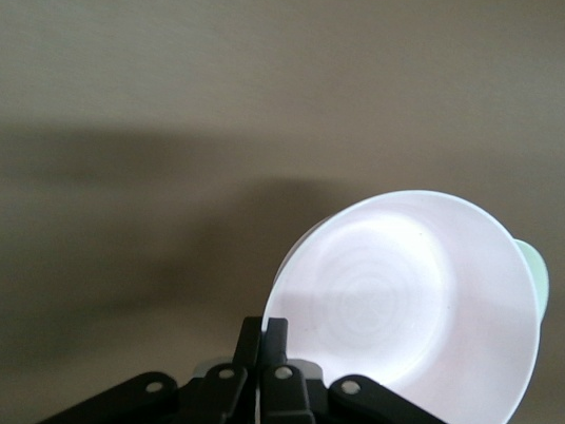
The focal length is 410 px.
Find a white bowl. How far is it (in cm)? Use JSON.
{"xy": [407, 292], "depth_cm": 20.0}
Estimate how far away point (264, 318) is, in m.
0.154
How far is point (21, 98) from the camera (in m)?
0.201
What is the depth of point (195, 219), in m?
0.248
